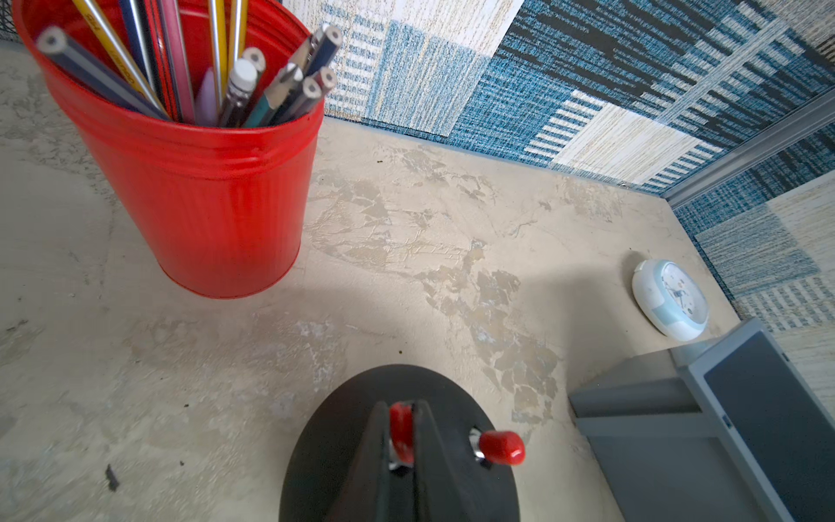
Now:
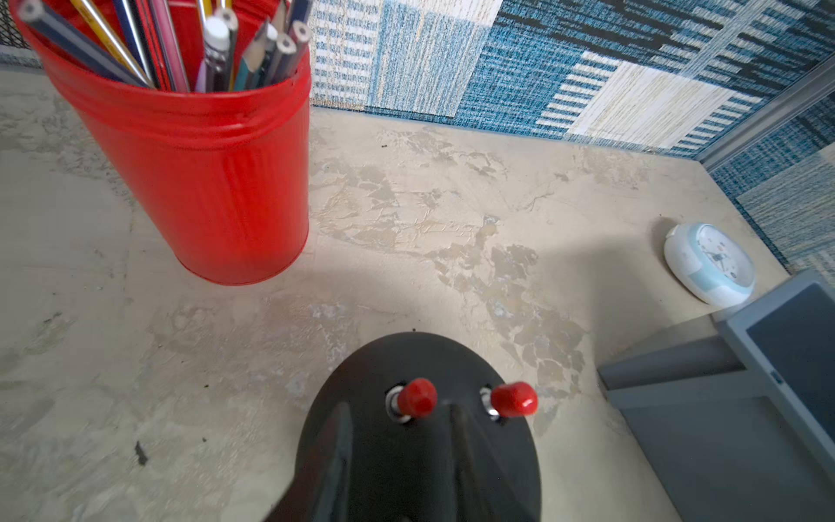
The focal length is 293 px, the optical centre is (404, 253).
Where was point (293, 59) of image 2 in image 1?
[316, 101]
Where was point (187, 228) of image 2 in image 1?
[180, 244]
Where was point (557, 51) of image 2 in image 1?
[550, 87]
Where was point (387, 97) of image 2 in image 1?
[385, 111]
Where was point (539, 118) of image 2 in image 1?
[527, 145]
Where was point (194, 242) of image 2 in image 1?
[184, 257]
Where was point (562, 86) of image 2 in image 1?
[552, 119]
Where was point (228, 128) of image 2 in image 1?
[241, 161]
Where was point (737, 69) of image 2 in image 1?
[705, 121]
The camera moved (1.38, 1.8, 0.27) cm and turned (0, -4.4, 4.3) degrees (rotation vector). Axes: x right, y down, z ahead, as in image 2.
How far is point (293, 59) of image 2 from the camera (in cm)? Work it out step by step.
Same point in image 1: (316, 101)
Lens distortion: small, but non-square pixels can throw off triangulation
Depth ≈ 11.7 cm
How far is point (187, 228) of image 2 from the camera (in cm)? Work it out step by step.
Same point in image 1: (180, 244)
Lens distortion: small
With the camera's turn undone = (180, 244) rotated by (0, 4.4, -4.3) degrees = (214, 260)
Shift in y = 260 − 228 = 32 px
Pixels from centre = 260 − 253 = 7 px
Depth = (focal length × move down − pixels from centre × move ahead) ÷ shift = (293 × 1.8 − 7 × 0.27) ÷ 32 = (527.4 − 1.89) ÷ 32 = 525.51 ÷ 32 = 16.4 cm
